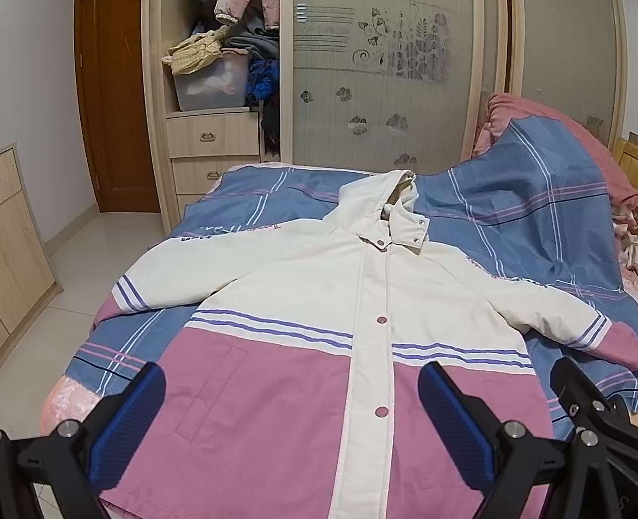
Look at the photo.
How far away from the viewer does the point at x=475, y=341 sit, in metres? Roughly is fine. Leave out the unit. 0.42
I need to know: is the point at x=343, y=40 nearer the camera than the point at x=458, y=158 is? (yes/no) yes
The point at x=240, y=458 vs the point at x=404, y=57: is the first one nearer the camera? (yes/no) yes
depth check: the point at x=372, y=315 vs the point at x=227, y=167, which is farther point at x=227, y=167
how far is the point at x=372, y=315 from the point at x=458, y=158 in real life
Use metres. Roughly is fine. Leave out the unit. 1.09
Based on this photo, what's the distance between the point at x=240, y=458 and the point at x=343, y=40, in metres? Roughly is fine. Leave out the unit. 1.29
